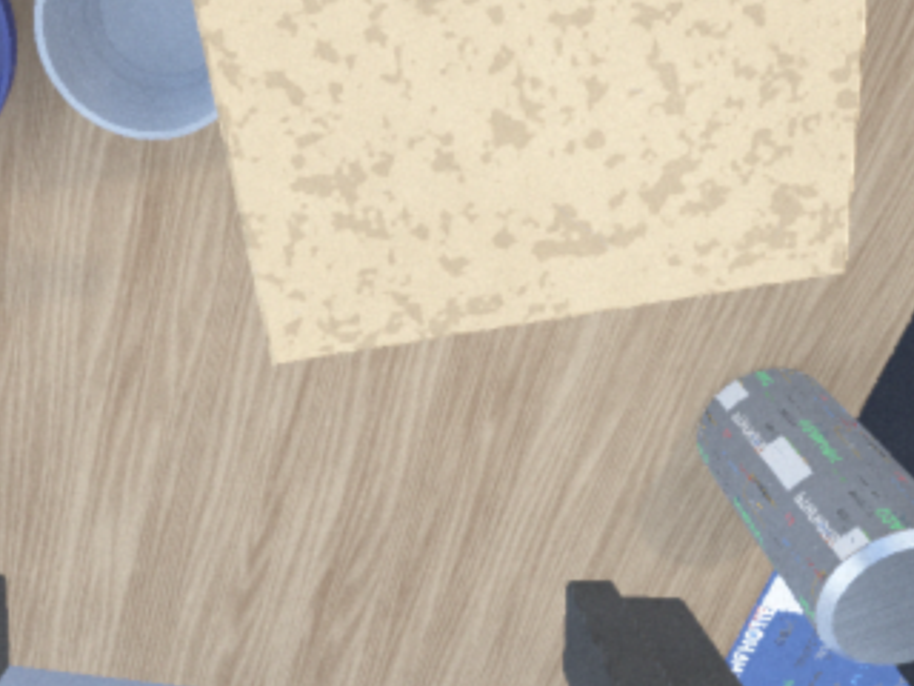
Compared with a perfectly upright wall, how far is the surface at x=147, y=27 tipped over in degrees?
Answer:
About 90°.
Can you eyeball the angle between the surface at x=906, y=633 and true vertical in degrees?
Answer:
About 90°.
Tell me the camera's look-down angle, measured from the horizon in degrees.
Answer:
About 60°.
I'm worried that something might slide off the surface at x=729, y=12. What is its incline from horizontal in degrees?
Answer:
About 0°.
